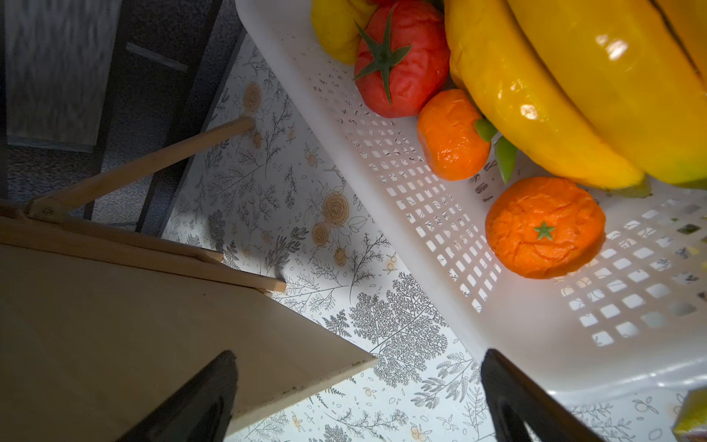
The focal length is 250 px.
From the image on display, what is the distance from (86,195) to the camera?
0.231m

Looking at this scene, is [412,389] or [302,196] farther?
[302,196]

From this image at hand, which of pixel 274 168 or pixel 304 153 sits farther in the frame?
pixel 274 168

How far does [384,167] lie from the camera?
17.0 centimetres

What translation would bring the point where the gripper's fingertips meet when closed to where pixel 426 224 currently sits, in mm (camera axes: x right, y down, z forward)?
(46, -49, 69)

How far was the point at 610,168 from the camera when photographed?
139 mm

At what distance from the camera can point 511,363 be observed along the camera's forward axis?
0.087 m

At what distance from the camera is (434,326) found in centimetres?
25.4

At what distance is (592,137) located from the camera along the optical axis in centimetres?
13.2

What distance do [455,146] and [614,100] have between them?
0.244ft

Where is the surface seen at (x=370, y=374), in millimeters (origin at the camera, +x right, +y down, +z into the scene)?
(17, 171, 300)

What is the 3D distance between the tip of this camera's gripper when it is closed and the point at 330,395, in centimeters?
29.8

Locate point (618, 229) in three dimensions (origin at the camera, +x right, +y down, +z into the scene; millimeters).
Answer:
(175, 4, 165)

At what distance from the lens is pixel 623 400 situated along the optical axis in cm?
18.5

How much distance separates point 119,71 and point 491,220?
0.495 metres

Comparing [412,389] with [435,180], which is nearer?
[435,180]

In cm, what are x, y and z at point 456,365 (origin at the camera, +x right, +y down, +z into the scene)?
(9.9, 13.2, 24.6)

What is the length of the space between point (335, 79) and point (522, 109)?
132 mm

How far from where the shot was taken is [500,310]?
15.3 centimetres

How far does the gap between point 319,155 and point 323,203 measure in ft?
0.184

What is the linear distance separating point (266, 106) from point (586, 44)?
0.341m

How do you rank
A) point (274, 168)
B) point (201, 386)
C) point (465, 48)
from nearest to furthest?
point (201, 386) < point (465, 48) < point (274, 168)

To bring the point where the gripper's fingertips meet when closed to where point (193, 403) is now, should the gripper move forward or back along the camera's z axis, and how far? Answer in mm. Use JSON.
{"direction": "back", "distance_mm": 22}

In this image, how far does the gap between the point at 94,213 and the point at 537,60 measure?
2.284 feet

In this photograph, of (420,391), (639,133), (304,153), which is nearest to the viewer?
(639,133)

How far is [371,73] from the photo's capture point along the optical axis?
18.5 cm

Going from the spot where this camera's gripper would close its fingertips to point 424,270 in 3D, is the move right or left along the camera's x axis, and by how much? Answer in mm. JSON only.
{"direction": "right", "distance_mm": 38}
